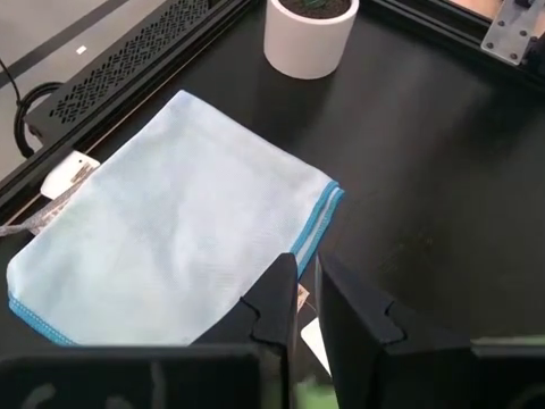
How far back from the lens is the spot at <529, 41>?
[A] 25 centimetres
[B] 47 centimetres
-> B
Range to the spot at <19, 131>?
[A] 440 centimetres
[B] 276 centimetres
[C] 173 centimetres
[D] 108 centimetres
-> D
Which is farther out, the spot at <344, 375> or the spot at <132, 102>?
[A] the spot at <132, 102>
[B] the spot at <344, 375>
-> A
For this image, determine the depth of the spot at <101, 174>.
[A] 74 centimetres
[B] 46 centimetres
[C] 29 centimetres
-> C
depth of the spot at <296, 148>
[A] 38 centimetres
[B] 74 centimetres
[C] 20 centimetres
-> A
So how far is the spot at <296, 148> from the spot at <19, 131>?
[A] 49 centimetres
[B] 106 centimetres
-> B
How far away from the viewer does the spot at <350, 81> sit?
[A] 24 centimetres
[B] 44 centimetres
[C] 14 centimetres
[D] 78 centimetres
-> B
